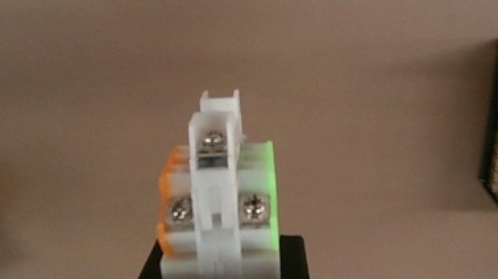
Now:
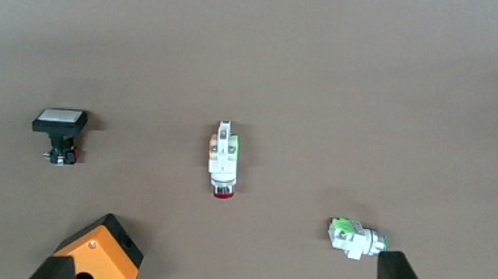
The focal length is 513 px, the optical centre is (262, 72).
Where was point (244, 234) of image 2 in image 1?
[95, 225]
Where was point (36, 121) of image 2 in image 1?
out of view
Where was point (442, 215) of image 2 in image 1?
[311, 216]
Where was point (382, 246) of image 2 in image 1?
[239, 248]
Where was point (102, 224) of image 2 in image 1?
out of view
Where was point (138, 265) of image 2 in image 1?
out of view
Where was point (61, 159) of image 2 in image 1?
out of view
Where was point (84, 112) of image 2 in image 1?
out of view
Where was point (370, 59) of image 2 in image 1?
[229, 44]
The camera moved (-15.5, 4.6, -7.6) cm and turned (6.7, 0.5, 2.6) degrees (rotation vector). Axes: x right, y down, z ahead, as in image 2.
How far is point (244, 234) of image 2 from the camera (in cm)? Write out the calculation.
In image 1: (95, 225)
Lens distortion: small
With the camera's turn undone = (95, 225) rotated by (-6.7, -0.5, -2.6) degrees = (91, 302)
Disparity in x = 91 - 244 = -153 px
Pixels from centre = 91 - 262 = -171 px
Depth = (focal length * move right - pixels from centre * move ahead) / disparity = (513 * (-15.5) - (-171) * (-7.6)) / (-153) = (-7951.5 - 1299.6) / (-153) = -9251.1 / (-153) = 60.5 cm
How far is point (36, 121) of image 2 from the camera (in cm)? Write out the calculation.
In image 1: out of view, so can't triangulate
Depth ≈ 54.5 cm
